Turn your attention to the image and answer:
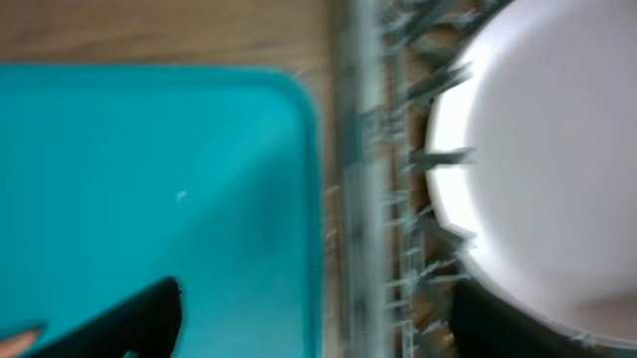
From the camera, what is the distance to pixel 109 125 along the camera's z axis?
10.50 inches

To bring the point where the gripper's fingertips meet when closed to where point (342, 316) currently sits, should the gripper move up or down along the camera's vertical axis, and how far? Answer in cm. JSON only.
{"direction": "down", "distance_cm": 8.6}

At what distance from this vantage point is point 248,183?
0.908 feet

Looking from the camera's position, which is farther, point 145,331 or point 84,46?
point 84,46

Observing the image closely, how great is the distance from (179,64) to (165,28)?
3.2cm

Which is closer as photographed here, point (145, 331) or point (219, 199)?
point (145, 331)

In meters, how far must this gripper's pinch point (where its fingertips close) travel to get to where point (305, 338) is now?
0.216

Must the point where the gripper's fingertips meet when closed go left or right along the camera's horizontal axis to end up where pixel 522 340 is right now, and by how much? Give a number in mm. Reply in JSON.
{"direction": "right", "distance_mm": 41}

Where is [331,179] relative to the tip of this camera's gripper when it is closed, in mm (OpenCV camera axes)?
(14, -33, 186)

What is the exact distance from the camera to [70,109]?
0.866 feet

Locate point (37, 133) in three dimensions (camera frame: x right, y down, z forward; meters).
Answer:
(-0.229, -0.036, 0.263)

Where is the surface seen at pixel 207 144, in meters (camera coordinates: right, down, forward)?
(-0.091, -0.028, 0.273)

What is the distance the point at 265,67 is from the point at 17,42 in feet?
0.659

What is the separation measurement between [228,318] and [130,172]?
0.492 ft

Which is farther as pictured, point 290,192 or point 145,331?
point 290,192

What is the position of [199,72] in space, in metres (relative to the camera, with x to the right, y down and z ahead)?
(-0.093, -0.084, 0.257)

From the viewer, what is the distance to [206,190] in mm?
274

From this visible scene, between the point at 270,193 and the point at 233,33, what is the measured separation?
0.140 m

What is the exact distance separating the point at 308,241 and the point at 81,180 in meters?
0.196

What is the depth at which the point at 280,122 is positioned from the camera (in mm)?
276

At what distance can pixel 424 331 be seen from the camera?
0.933ft

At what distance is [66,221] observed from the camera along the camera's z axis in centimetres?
26.7

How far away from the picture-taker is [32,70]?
249 millimetres

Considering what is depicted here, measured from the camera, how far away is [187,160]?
27.2cm

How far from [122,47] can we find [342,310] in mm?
291
